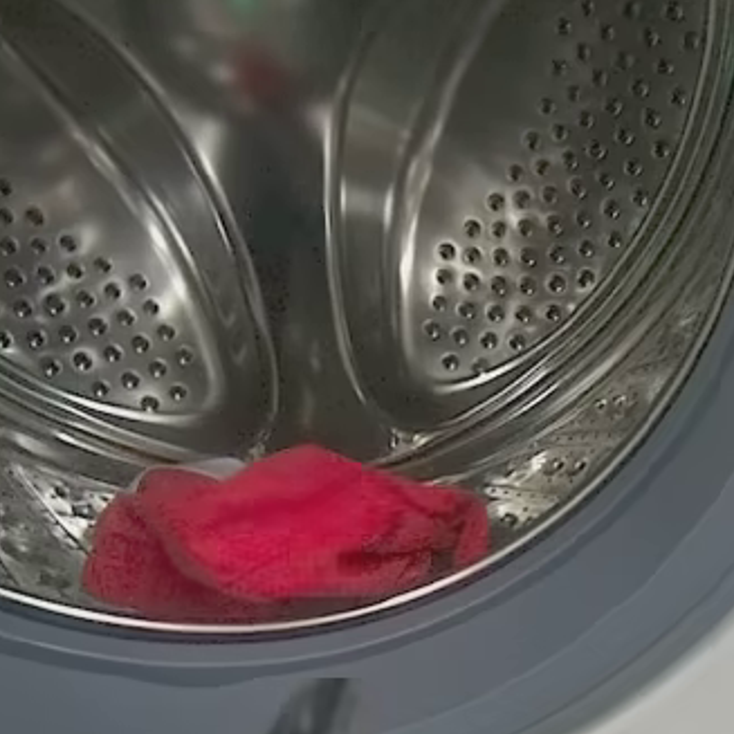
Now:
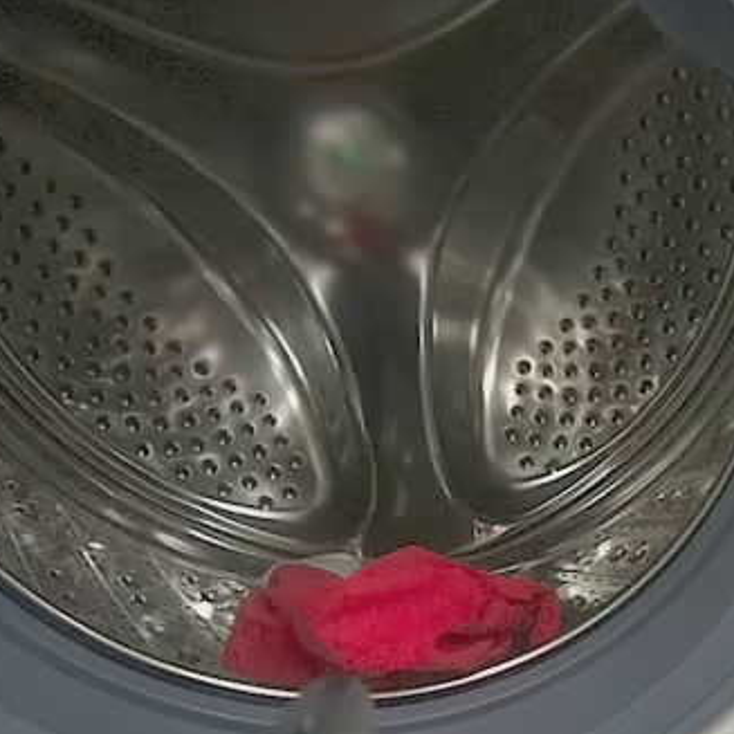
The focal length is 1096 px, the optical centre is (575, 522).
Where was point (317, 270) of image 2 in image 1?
[203, 126]
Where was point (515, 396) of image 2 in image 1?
[436, 285]
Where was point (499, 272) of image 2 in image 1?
[416, 138]
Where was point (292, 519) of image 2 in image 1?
[180, 424]
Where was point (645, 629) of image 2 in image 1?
[586, 551]
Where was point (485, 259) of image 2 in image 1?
[401, 118]
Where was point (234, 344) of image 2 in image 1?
[110, 219]
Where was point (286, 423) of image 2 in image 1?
[171, 311]
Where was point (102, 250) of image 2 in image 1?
out of view
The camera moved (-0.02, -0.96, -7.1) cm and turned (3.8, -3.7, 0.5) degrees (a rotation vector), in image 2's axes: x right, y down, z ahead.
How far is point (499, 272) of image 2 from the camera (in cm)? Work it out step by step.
Match in image 1: (416, 138)
Lens distortion: small
With the camera's turn undone = (416, 138) rotated by (-3.8, 3.7, -0.5) degrees = (487, 221)
Shift in y = 221 - 272 = -51 px
Pixels from centre = 221 - 522 = -301 px
Depth = (focal length × move down - pixels from centre × move ahead) / shift = (1096 × (-0.96) - (-301) × (-7.1)) / (-51) = (-1052.16 - 2137.1) / (-51) = -3189.26 / (-51) = 62.5 cm
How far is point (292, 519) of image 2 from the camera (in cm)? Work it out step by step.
Match in image 1: (180, 424)
Lens distortion: small
With the camera's turn undone = (180, 424) rotated by (-3.8, 3.7, -0.5) degrees = (259, 501)
Shift in x = 259 - 292 = -33 px
Pixels from centre = 259 - 575 = -316 px
Depth = (focal length × move right - pixels from centre × move ahead) / shift = (1096 × (-0.02) - (-316) × (-7.1)) / (-33) = (-21.92 - 2243.6) / (-33) = -2265.52 / (-33) = 68.7 cm
